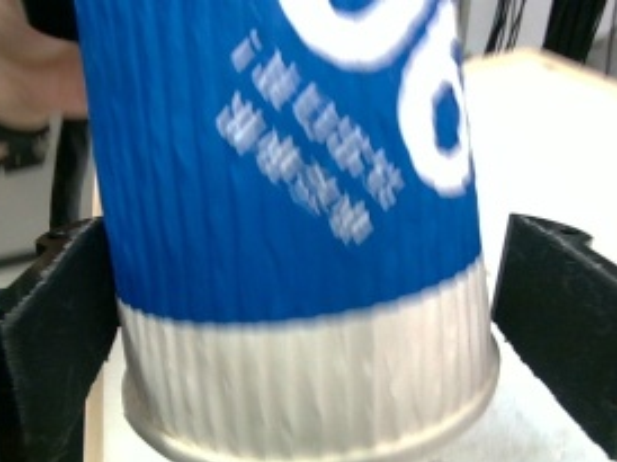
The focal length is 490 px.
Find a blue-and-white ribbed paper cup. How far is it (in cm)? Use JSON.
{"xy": [282, 140], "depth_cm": 7.7}
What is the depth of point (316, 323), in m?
0.083
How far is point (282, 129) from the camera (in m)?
0.077
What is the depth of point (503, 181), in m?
0.408
